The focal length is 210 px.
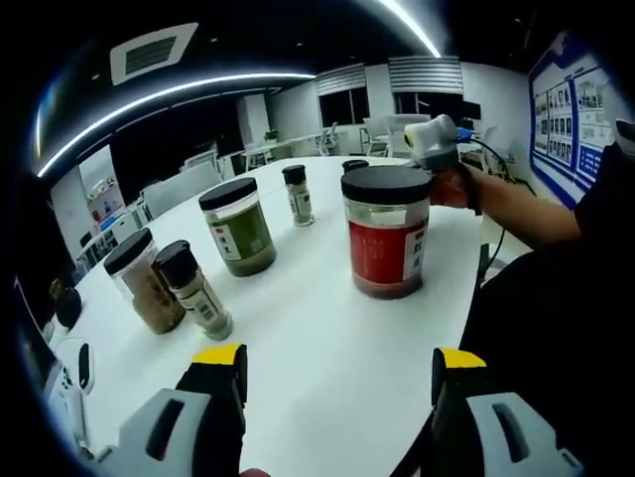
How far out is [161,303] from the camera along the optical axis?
189 millimetres

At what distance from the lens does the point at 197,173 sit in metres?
0.92

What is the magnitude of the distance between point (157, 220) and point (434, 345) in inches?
41.76

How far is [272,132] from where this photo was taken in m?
3.84

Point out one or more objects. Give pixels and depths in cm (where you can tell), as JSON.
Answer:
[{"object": "brown-filled jar", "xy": [146, 281]}, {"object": "small shaker bottle", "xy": [193, 291], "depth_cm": 15.7}, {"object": "red-filled jar", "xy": [387, 235], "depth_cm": 17.0}, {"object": "small spice bottle", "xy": [299, 195], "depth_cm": 34.5}, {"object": "green-filled jar", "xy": [239, 227], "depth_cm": 23.9}]

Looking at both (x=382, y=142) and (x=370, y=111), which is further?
(x=370, y=111)

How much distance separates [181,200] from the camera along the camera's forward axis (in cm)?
86.2

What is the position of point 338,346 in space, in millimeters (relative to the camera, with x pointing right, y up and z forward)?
(4, -82, 177)

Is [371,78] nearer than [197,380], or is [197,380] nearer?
[197,380]

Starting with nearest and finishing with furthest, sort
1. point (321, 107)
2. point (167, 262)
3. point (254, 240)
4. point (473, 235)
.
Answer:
point (167, 262) < point (254, 240) < point (473, 235) < point (321, 107)

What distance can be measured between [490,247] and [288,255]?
0.42m

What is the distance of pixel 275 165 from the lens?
107.5cm

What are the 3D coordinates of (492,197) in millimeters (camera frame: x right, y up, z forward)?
(241, 88, 244)

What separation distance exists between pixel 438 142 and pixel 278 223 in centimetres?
32.2

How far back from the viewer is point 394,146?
174.1 centimetres

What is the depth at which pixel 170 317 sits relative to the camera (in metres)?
0.20

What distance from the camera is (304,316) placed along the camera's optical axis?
21.1cm

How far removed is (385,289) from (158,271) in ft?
0.87
